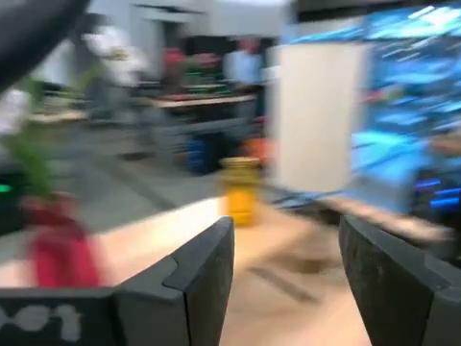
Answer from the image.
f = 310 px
<question>the yellow vase, width
Measure in centimetres.</question>
<answer>4.9 centimetres</answer>
<question>I want to know how far the yellow vase is from the camera. Measure in centimetres.</question>
<answer>45.7 centimetres</answer>
<question>Need the yellow vase's length. Measure in centimetres.</question>
<answer>10.0 centimetres</answer>
